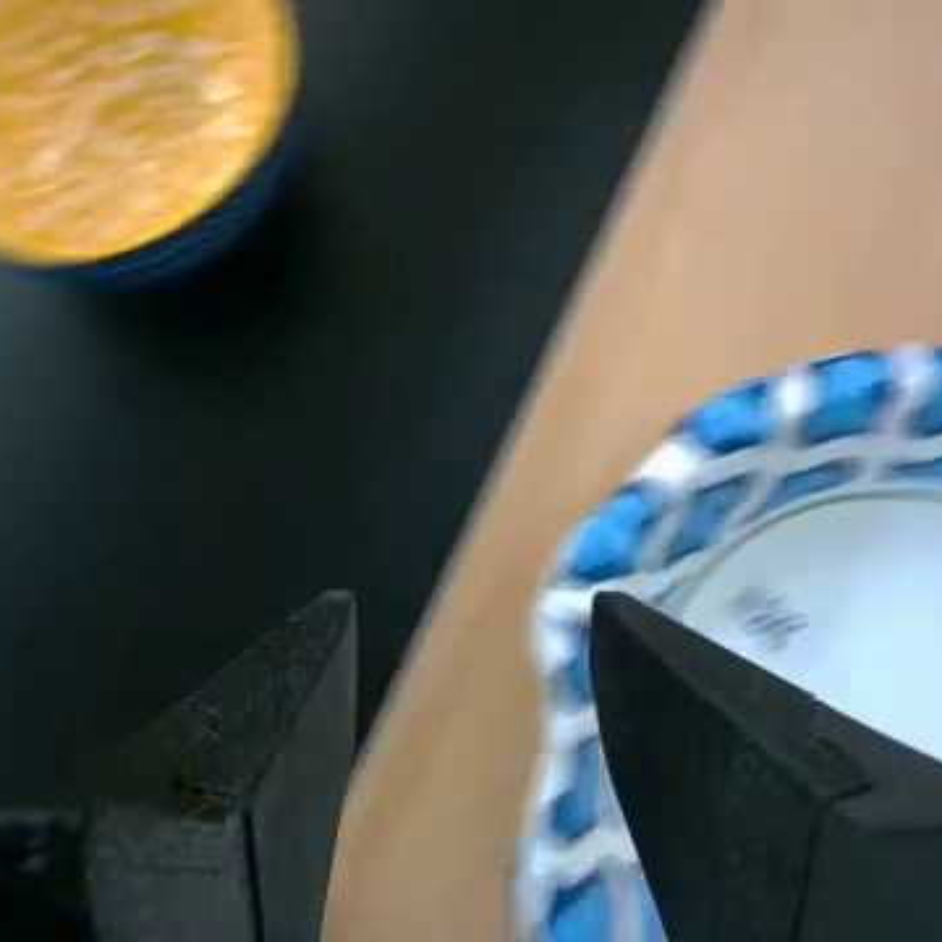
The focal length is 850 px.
Which half of the photo would you search to find the part of the yellow-rimmed blue bowl at (x=90, y=113), right or left? Answer in JSON.
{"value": "left"}
Reading the photo right to left like a line of Arabic text, do you come to the blue-and-white bowl at (x=917, y=519) before or after the photo's centre? Answer in JSON.
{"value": "before"}
